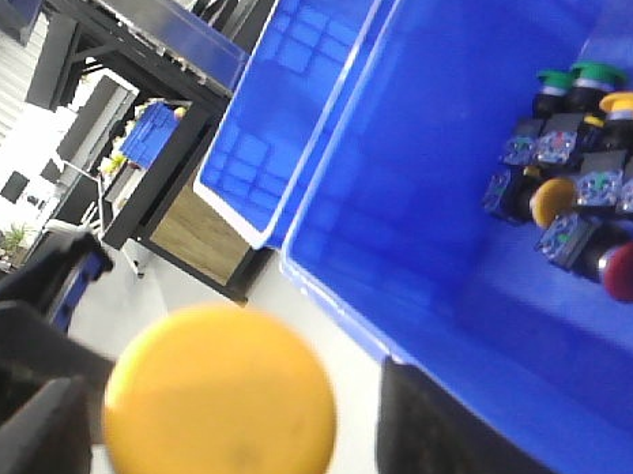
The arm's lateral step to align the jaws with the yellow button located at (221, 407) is 2 millimeters left.
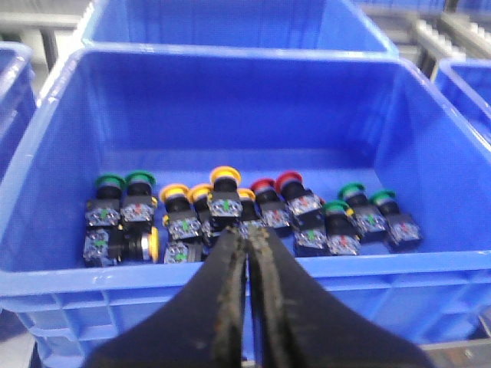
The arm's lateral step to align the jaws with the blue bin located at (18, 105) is 230 millimeters left.
